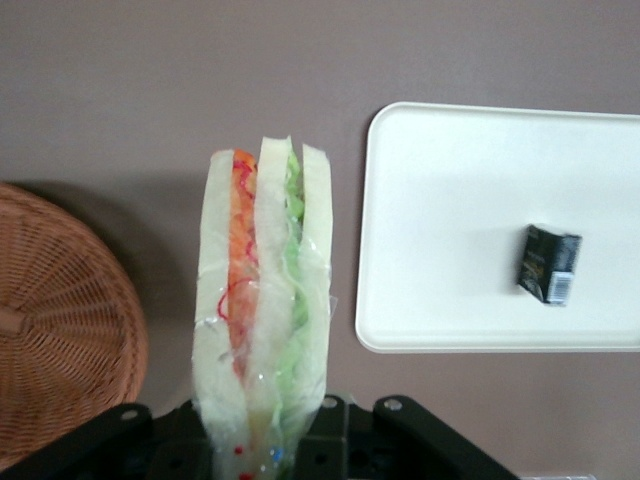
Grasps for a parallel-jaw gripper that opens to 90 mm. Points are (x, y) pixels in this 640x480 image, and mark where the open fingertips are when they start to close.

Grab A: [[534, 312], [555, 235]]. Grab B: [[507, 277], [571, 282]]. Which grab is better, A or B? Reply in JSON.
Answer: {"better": "B", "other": "finger_hits_object"}

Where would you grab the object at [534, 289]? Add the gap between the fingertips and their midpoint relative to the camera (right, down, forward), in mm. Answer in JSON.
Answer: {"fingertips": [[531, 301], [563, 223]], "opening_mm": 89, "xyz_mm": [236, 19, 406]}

